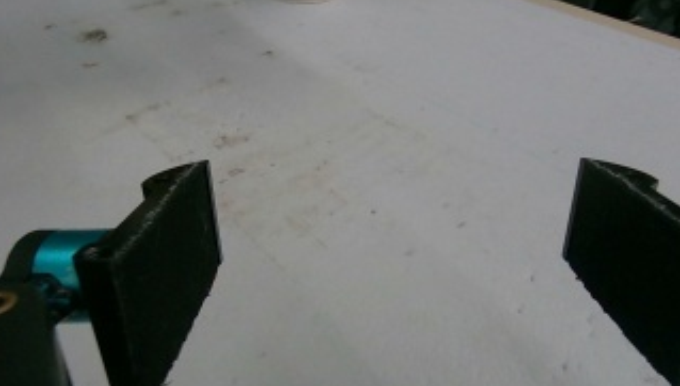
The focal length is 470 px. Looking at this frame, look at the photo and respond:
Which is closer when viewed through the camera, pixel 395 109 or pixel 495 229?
pixel 495 229

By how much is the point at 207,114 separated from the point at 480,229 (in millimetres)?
190

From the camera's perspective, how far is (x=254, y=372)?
17.6 cm

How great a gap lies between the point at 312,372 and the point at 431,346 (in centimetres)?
4.8

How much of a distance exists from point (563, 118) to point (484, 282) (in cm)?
15.0

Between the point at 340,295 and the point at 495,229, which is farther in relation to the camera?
the point at 495,229

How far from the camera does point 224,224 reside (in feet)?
0.77

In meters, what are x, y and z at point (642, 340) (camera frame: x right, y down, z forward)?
(0.055, 0.027, 0.081)

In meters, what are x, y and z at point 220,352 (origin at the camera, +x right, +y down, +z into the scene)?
(-0.047, 0.063, 0.182)

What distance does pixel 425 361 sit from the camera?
17.6 centimetres

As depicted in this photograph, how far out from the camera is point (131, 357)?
7.2 cm

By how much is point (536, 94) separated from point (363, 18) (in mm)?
177

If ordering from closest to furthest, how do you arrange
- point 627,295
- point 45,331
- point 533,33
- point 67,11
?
point 45,331 → point 627,295 → point 533,33 → point 67,11

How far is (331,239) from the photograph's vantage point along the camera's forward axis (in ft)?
0.74

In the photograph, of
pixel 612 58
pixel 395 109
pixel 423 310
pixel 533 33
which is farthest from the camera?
pixel 533 33

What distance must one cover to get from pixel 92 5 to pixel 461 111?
370mm

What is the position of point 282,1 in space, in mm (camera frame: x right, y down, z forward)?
(-54, -182, 450)

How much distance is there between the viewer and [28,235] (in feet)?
0.28

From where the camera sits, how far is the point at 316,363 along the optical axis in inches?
6.98

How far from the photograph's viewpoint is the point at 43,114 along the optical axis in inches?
12.46

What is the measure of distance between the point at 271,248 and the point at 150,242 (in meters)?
0.14

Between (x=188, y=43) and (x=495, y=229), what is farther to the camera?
(x=188, y=43)

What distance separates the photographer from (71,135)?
11.66 inches
